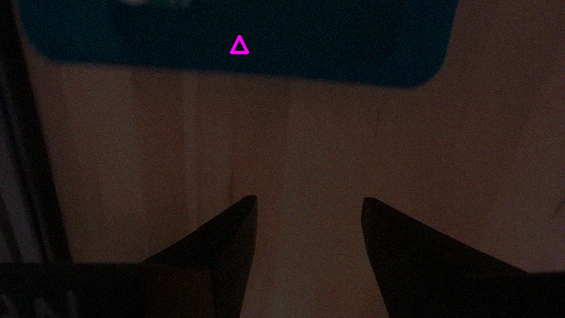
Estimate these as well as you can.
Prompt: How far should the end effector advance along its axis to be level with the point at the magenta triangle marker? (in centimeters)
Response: Close to 15.3cm.

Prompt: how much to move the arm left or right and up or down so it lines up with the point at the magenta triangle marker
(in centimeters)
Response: It needs 4.7cm left and 6.6cm up.

